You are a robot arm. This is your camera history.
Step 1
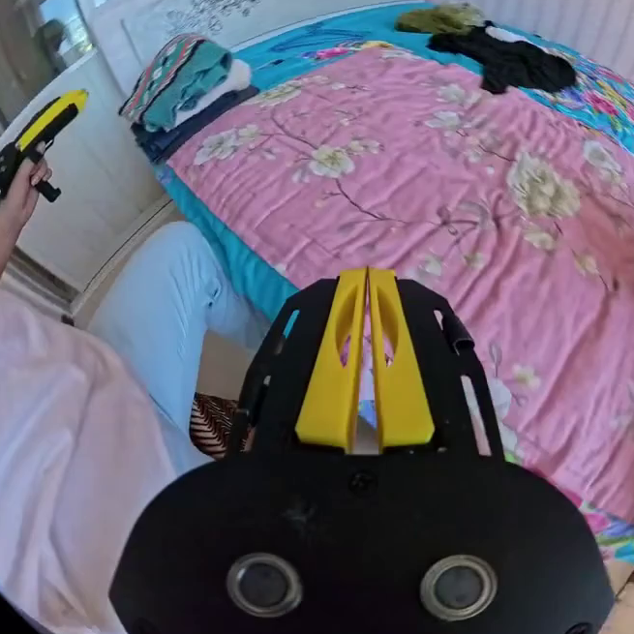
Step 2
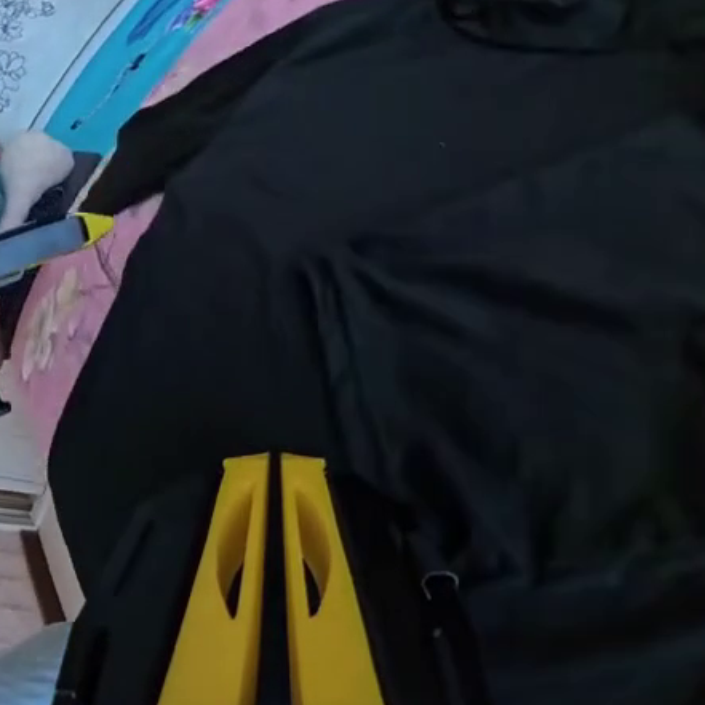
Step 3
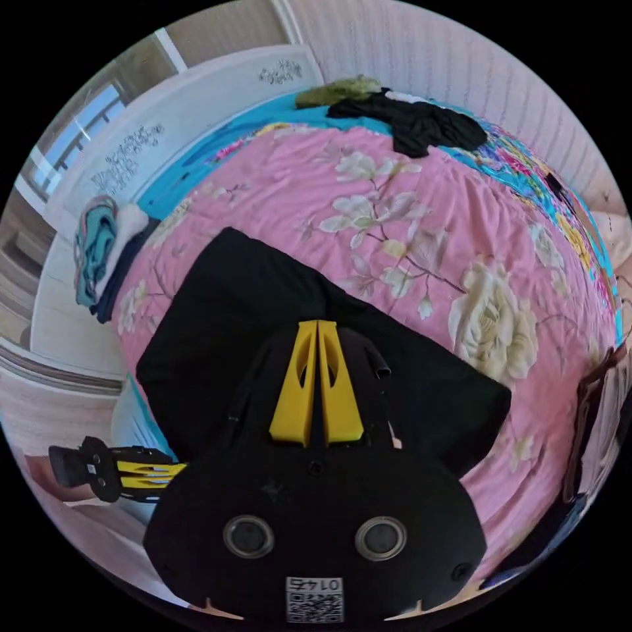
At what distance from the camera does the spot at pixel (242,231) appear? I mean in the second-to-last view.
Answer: 291 millimeters
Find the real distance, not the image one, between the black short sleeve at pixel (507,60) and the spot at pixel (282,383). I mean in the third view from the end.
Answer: 1153 millimeters
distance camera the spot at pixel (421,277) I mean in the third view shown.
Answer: 211 millimeters
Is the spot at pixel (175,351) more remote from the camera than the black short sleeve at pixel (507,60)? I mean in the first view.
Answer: No
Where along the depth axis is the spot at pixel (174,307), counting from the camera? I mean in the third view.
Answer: 248 millimeters
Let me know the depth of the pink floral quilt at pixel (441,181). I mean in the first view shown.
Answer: 400 millimeters
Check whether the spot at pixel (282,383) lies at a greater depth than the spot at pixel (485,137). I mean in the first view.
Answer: No
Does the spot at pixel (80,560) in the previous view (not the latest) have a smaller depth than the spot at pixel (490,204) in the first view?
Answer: Yes
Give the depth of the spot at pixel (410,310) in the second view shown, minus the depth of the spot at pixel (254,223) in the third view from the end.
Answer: -237 millimeters
